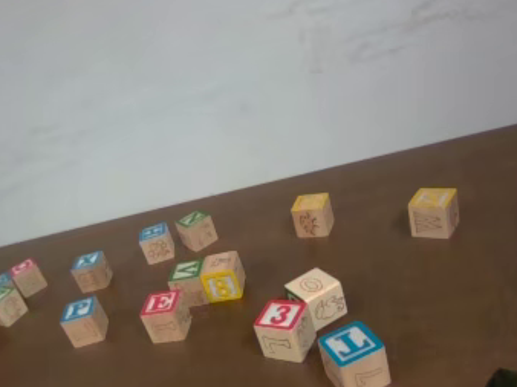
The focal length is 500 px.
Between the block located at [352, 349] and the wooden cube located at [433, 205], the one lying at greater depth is the wooden cube.
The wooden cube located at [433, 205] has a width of 0.04 m.
